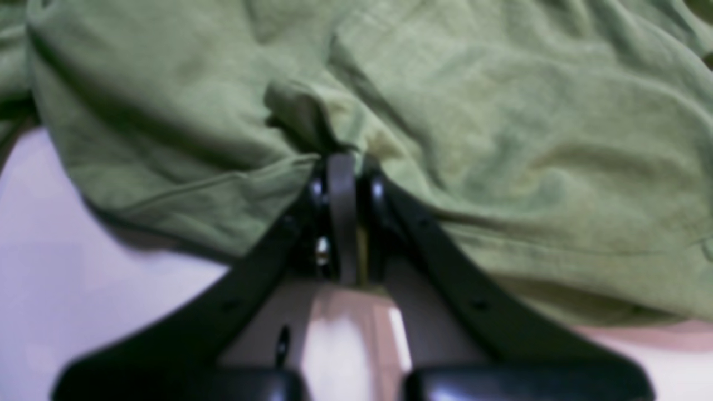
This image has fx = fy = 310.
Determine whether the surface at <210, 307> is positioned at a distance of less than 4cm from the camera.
no

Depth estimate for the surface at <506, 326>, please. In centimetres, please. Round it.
5cm

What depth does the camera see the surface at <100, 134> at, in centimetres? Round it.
12cm

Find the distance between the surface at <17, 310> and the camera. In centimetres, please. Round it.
12cm

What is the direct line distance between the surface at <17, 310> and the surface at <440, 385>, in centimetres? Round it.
17cm

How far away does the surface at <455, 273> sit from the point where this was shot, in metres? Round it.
0.06m

